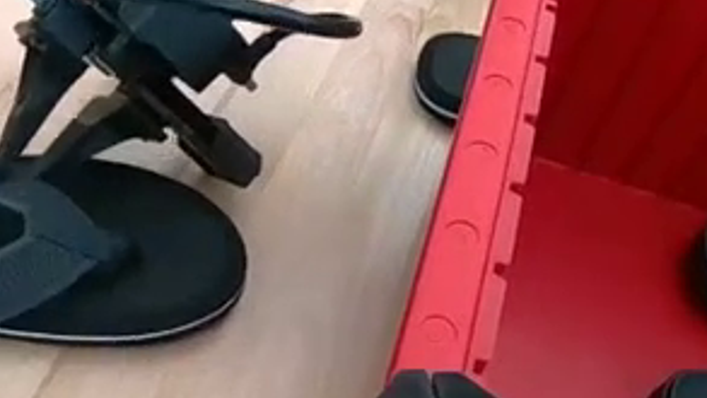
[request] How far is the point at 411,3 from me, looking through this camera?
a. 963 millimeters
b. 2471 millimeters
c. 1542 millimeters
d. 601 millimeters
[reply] d
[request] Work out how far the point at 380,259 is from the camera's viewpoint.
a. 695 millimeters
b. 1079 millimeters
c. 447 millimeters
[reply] c
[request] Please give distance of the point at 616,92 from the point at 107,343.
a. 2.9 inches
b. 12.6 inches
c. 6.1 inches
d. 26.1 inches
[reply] b
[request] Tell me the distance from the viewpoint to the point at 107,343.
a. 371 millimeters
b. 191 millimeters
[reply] a
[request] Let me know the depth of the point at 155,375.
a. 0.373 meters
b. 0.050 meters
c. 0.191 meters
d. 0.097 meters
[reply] a
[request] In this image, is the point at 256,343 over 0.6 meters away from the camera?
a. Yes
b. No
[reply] b
